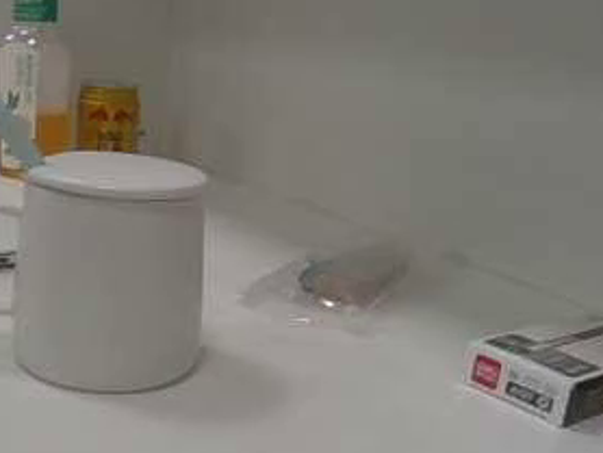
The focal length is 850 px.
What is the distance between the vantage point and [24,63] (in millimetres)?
778

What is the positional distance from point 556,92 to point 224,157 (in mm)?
403

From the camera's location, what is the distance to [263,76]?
86.4 cm

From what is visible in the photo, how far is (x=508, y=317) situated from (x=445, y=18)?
0.815 feet

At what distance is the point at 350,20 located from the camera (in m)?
0.765

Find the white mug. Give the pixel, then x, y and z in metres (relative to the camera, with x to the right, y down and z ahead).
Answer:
[107,272], at (-0.083, 0.019, 0.360)

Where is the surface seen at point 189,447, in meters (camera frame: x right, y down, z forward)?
(-0.045, 0.089, 0.334)

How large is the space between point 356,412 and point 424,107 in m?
0.368

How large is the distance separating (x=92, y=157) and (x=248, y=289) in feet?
0.530

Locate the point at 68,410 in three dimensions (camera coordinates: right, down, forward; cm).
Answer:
(-9.9, 7.9, 34.9)

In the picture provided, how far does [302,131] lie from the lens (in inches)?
32.35

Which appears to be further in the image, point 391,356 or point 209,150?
point 209,150

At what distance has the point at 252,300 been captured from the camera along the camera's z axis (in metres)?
0.520

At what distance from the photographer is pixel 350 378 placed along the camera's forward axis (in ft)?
1.400

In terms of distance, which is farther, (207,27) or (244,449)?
(207,27)

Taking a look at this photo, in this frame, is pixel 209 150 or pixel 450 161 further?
pixel 209 150

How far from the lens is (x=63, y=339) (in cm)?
36.7

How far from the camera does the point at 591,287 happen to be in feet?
1.944
